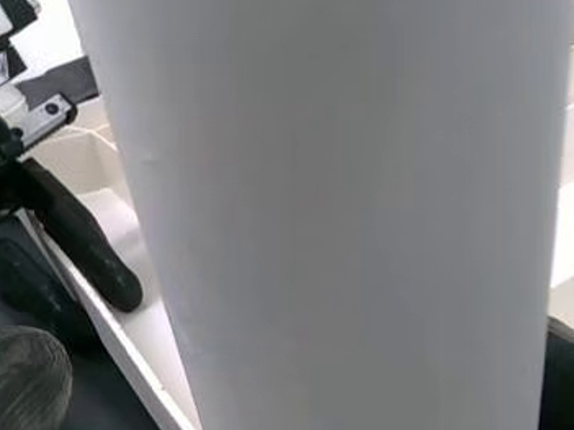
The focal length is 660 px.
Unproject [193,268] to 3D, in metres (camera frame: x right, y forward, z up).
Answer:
(-0.008, 0.056, -0.005)

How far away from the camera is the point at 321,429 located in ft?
0.189

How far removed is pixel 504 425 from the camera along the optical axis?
62 millimetres

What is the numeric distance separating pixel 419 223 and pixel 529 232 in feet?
0.036

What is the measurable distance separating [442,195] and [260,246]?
14mm

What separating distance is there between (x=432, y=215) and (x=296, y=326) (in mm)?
14

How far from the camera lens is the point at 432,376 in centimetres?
5.6

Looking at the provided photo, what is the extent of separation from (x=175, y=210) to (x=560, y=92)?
32 millimetres

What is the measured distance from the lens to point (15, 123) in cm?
27.3

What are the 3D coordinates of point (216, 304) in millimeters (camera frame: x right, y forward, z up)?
(-6, 56, -8)

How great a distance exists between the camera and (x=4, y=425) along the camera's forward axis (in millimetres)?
69

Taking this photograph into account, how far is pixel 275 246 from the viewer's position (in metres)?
0.052

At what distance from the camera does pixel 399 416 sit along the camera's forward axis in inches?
2.23

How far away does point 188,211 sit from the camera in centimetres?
5.4

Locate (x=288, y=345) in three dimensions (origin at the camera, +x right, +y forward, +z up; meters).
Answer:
(0.000, 0.055, -0.011)

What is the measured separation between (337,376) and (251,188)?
0.018m

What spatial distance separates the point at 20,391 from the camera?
7.4 centimetres
